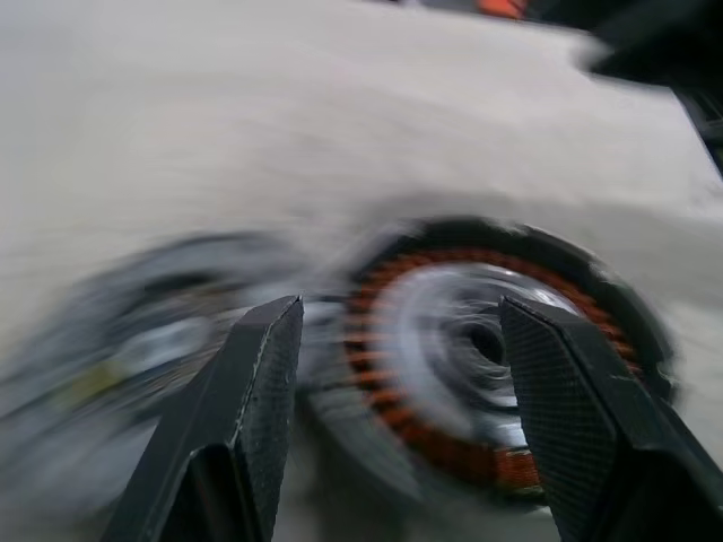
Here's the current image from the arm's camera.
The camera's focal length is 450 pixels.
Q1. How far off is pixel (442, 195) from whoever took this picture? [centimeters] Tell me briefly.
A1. Measured from the camera, pixel (442, 195) is 19.9 cm away.

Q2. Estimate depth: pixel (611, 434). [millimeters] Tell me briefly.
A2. Pixel (611, 434) has a depth from the camera of 60 mm.

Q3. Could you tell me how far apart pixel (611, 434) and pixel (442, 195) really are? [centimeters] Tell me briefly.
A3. Measured in 3D, the distance from pixel (611, 434) to pixel (442, 195) is 14.9 cm.

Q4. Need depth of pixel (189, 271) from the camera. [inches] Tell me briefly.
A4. Looking through the camera, pixel (189, 271) is about 5.3 in away.

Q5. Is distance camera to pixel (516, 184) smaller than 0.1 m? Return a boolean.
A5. false

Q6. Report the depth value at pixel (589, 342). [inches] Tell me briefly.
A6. From the lens, pixel (589, 342) is about 3.0 in away.

